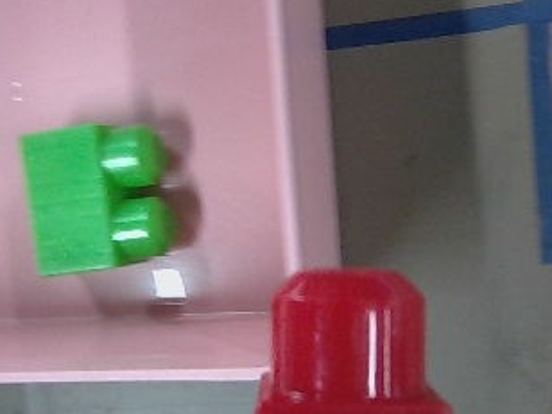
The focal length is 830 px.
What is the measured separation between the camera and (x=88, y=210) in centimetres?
35.9

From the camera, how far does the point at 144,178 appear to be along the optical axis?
0.363 meters

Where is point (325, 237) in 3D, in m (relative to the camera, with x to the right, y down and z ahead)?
(0.019, 0.012, 0.324)

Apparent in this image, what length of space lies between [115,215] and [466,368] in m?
0.163

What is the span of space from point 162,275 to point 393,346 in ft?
0.849

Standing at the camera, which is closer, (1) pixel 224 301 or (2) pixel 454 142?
(2) pixel 454 142

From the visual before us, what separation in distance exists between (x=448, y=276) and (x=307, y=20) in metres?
0.121

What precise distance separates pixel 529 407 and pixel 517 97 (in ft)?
0.419

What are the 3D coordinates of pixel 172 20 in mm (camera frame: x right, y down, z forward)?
(-47, -85, 383)

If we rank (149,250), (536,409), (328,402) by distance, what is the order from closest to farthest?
(328,402) < (536,409) < (149,250)

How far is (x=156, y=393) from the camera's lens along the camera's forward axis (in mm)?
388

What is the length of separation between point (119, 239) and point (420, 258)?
0.424 ft

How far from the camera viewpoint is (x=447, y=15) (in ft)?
1.148

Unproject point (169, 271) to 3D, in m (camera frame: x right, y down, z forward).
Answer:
(-0.049, 0.030, 0.384)

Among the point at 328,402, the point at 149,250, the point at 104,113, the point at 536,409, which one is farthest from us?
the point at 104,113

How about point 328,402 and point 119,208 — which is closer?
point 328,402

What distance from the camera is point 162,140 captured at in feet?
1.261

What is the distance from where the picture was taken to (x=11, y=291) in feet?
1.339

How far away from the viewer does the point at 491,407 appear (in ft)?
1.132

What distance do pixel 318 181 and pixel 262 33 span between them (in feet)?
0.300

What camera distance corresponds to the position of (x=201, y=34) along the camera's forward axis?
1.244ft

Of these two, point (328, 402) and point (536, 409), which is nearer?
point (328, 402)

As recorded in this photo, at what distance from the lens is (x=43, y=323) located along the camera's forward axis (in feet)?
1.316
